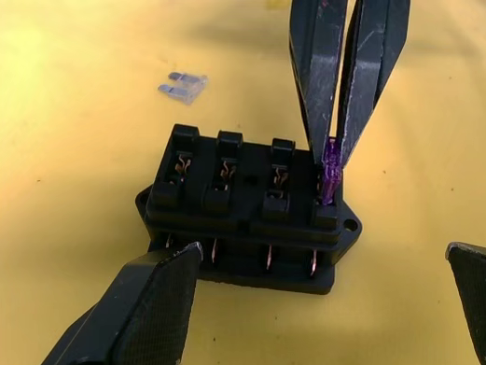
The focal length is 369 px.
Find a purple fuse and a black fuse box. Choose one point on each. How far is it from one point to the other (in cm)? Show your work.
Purple fuse: at (331, 172), depth ≈ 11.3 cm
Black fuse box: at (251, 210), depth ≈ 11.6 cm
Gap across the image ≈ 2.7 cm
Depth gap = 11.6 − 11.3 = 0.3 cm
Straight-line distance = √(gap across the image² + depth gap²) = √(2.7² + 0.3²) = 2.7 cm
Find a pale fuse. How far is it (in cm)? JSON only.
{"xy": [183, 86], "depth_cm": 18.0}
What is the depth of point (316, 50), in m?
0.105
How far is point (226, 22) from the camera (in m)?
0.209
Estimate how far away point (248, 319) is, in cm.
12.6
